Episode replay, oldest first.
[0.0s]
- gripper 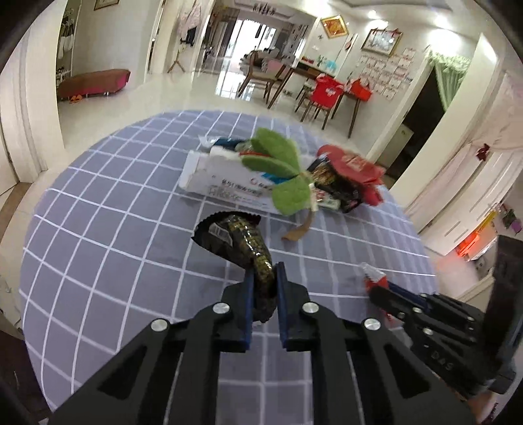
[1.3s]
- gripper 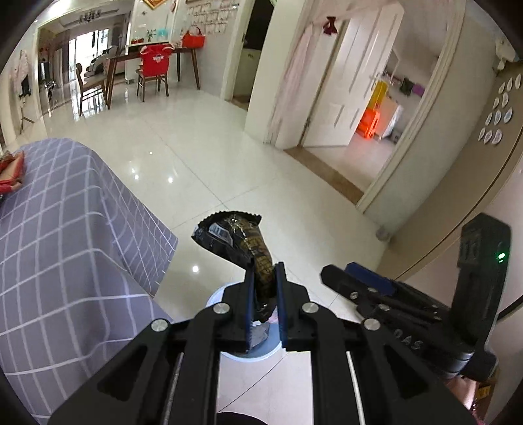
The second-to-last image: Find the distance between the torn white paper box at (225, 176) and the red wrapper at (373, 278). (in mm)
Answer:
179 millimetres.
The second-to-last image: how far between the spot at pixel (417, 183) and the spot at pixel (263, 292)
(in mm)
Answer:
1921 millimetres.
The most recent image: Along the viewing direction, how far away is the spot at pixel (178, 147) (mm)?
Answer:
1451 millimetres.
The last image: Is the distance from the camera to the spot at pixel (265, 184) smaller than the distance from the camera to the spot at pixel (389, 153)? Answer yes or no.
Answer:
Yes.
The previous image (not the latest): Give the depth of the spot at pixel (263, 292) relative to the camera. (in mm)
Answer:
108 millimetres.
